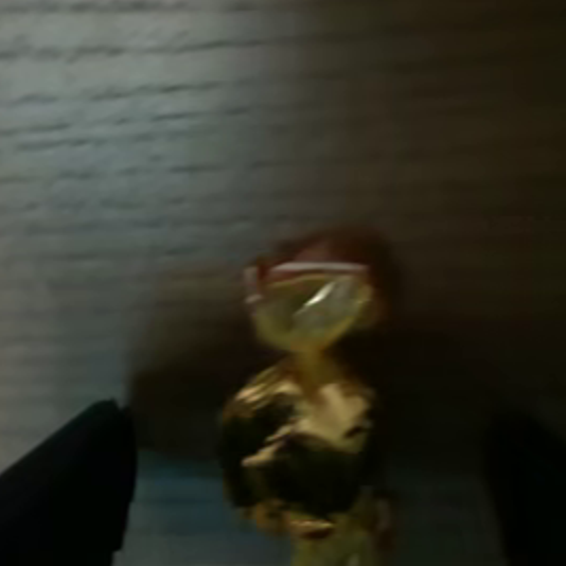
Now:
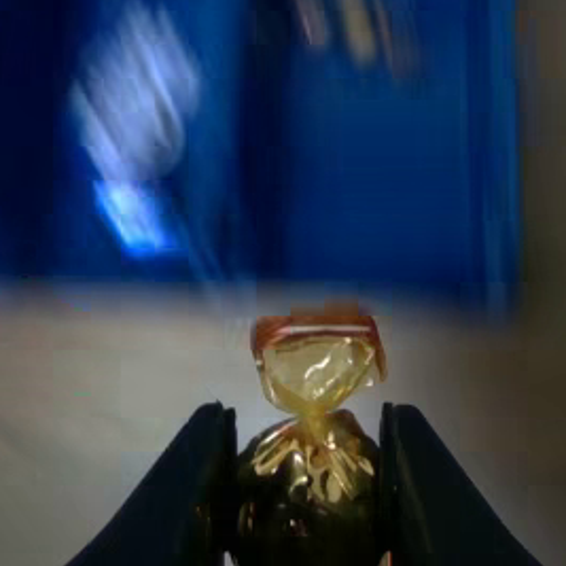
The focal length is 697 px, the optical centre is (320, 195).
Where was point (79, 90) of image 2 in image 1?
out of view
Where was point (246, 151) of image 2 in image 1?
out of view
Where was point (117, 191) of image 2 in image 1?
out of view
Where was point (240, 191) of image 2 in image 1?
out of view
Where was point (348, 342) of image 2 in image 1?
moved
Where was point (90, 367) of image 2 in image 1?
out of view
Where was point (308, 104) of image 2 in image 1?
out of view
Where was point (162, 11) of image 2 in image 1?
out of view
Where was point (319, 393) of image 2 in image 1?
moved
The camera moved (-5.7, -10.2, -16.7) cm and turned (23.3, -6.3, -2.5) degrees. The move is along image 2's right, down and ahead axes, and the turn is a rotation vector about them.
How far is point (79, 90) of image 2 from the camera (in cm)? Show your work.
Match in image 1: out of view, so can't triangulate
Estimated depth ≈ 30.7 cm
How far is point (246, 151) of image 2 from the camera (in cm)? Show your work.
Match in image 1: out of view, so can't triangulate
Estimated depth ≈ 26.7 cm
